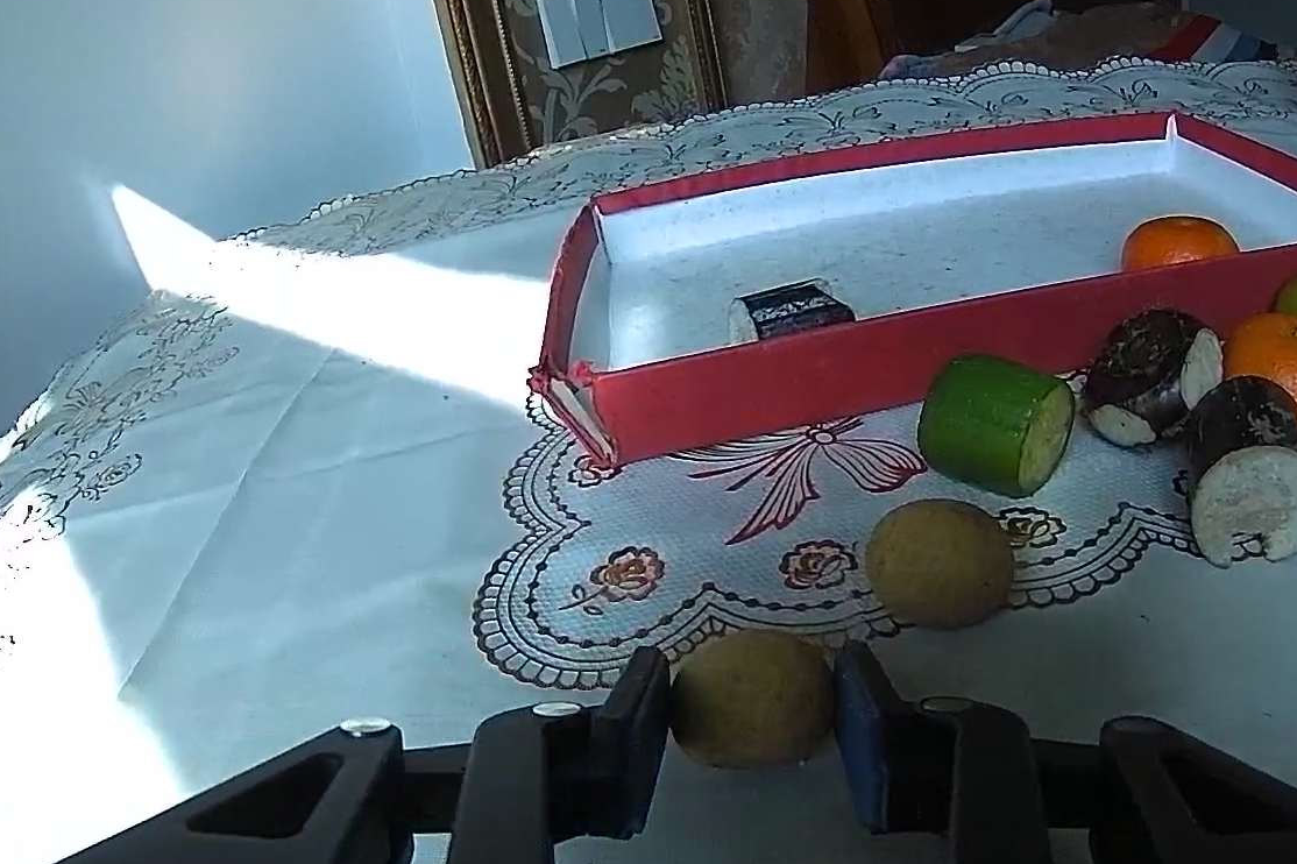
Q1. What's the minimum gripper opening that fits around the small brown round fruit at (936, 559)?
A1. 1.2 inches

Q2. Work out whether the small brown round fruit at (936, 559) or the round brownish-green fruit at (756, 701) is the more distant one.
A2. the small brown round fruit

